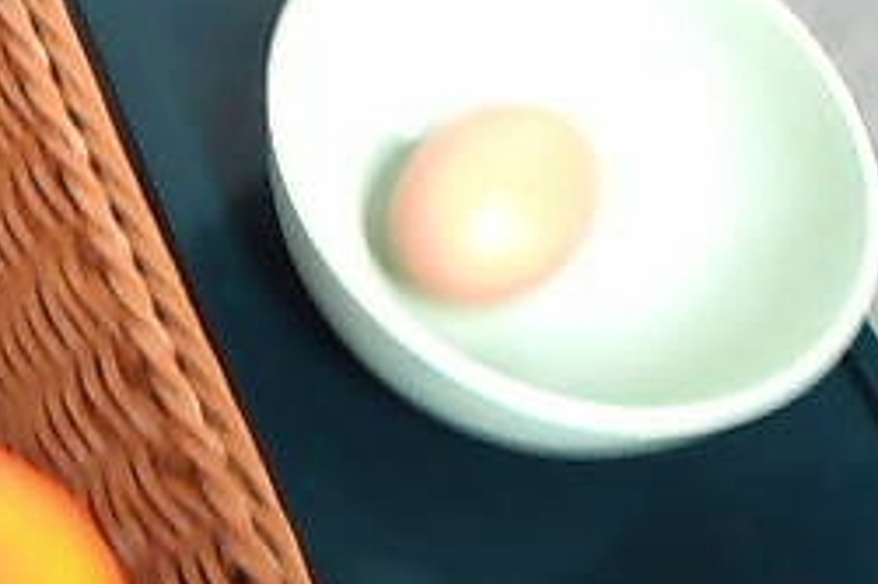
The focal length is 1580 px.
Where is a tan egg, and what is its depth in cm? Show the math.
Pixel: (494, 197)
Edge pixels: (390, 204), (596, 204)
Apparent size = 596 - 390 = 206 px
Actual size: about 4.9 cm
Distance = focal length * actual size / apparent size = 1580 * 4.9 / 206 = 37.6 cm
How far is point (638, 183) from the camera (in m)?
0.401
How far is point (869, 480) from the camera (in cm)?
38.9
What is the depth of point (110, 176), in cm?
30.4
